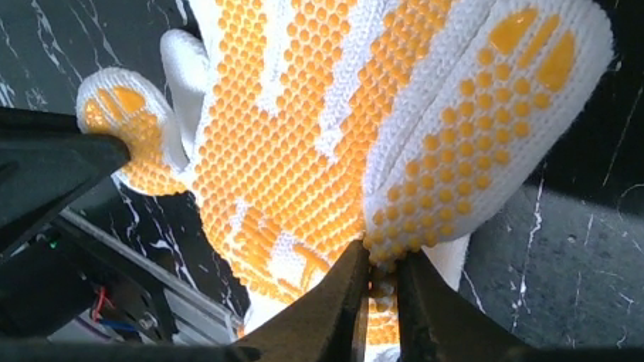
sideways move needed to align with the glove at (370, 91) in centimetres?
left: 0.4
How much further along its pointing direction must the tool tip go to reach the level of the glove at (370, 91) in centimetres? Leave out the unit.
2.3
